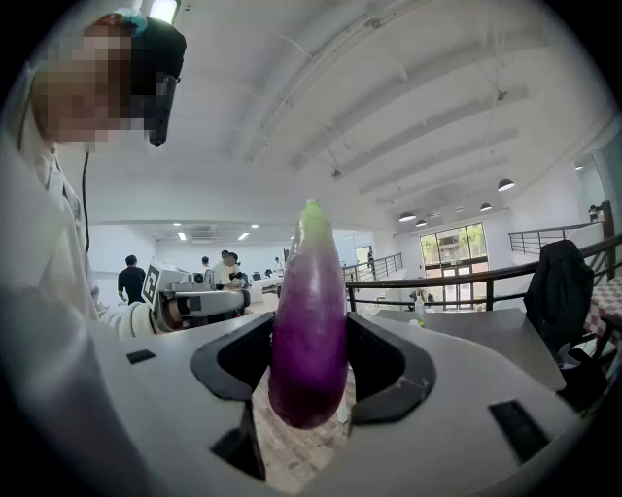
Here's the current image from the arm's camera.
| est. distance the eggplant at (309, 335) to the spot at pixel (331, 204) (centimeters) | 443 |
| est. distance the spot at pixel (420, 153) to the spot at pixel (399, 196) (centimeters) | 213 |
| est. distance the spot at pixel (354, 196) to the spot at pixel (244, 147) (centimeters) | 392 |
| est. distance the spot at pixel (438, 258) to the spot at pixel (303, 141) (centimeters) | 779 |
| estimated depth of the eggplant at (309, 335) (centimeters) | 8 |
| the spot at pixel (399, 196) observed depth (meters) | 5.10 |
